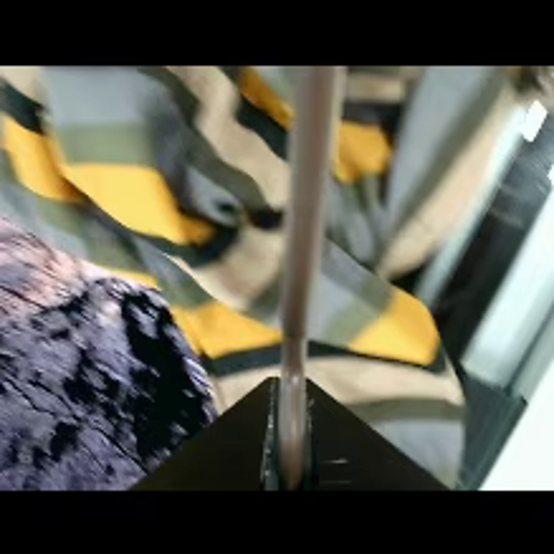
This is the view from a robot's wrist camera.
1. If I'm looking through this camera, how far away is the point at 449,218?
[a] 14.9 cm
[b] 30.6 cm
b
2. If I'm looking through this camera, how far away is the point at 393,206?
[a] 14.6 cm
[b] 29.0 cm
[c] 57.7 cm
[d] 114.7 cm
b
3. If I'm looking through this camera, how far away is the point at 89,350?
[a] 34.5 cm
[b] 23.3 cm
a
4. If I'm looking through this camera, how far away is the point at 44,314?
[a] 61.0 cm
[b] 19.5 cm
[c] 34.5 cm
c
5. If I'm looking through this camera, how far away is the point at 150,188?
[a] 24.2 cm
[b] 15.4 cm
a
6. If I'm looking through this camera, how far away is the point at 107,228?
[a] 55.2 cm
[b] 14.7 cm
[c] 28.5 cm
c
